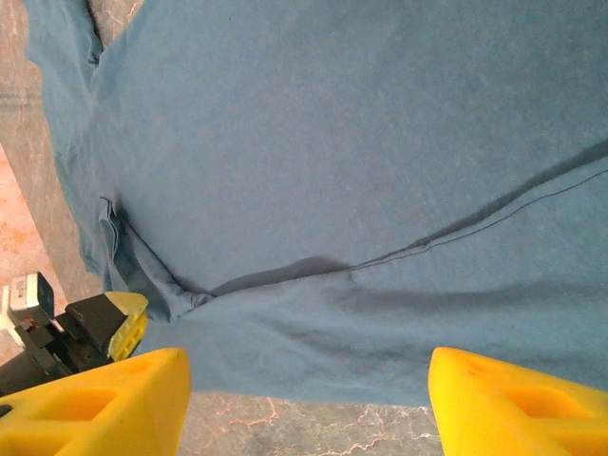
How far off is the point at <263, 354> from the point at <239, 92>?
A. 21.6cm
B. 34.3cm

A

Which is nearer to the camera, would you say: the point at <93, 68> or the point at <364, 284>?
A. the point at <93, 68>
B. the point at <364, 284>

B

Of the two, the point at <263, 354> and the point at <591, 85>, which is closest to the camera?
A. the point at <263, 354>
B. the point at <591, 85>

B

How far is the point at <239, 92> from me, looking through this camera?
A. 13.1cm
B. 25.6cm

B

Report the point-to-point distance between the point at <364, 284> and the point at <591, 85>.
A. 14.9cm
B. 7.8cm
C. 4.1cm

A

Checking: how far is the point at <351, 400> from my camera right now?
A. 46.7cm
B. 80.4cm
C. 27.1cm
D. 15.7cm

C

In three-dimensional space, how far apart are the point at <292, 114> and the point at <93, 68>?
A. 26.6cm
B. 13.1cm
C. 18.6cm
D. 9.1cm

A

